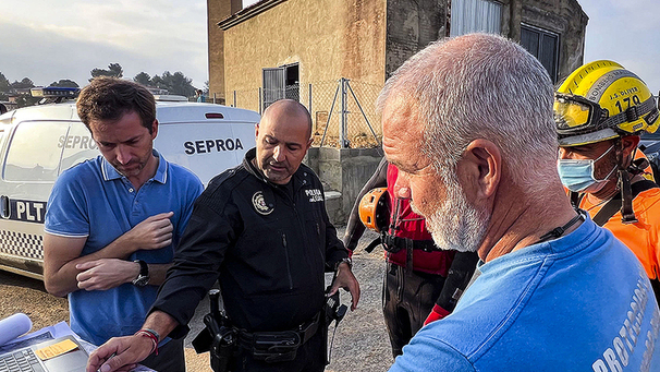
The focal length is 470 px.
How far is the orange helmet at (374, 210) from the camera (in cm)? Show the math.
Edges: (377, 187), (377, 232)
True size ≈ 29.9 cm
Apparent size = 232 - 187 = 45 px
Depth = focal length · true size / apparent size = 470 · 29.9 / 45 = 312.3 cm
